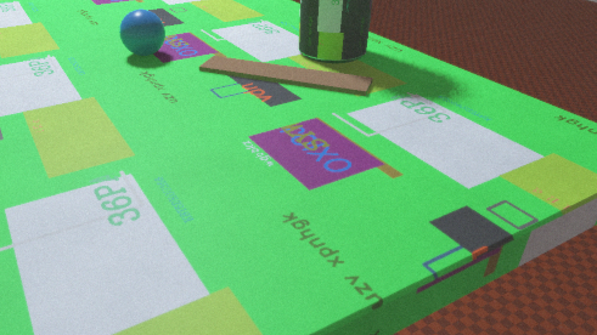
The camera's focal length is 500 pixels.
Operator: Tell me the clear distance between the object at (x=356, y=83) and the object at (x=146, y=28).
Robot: Approx. 49mm
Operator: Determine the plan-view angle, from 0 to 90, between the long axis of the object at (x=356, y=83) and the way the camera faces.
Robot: Approx. 74°
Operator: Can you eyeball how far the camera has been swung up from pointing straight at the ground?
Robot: Approx. 58°
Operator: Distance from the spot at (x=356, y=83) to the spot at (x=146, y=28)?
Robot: Approx. 197mm
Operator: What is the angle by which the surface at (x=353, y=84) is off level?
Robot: Approx. 2°
